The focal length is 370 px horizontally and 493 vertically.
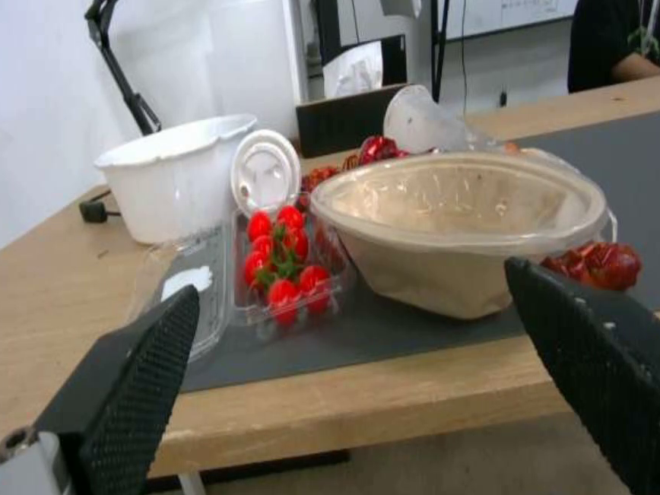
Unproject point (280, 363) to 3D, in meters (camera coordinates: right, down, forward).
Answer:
(-0.034, 0.063, 0.266)

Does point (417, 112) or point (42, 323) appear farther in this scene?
point (417, 112)

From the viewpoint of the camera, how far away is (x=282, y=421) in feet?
0.739

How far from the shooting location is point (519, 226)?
0.896ft

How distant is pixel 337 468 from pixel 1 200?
1015mm

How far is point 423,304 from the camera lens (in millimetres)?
278

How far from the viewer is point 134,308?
0.359 meters

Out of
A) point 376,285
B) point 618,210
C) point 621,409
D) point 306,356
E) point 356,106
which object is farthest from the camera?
point 356,106

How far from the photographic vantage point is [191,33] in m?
0.759

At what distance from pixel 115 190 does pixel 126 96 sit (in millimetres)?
286

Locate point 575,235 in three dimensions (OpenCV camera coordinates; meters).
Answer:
(0.131, -0.005, 0.197)

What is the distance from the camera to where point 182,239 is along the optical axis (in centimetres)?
46.7

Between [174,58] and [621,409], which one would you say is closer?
[621,409]

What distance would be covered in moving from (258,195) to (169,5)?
1.596 feet

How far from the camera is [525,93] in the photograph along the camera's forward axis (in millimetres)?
2914

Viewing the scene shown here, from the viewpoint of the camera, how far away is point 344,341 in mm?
275

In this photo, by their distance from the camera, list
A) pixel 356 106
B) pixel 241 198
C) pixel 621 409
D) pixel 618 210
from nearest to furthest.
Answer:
pixel 621 409 < pixel 618 210 < pixel 241 198 < pixel 356 106

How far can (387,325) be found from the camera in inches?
11.12

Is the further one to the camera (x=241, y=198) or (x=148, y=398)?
(x=241, y=198)

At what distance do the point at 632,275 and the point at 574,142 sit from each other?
0.346 metres

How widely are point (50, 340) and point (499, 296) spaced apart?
0.393m

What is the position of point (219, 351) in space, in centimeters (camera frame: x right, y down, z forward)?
(-8.5, 6.1, 28.6)

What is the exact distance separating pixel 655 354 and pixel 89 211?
726mm
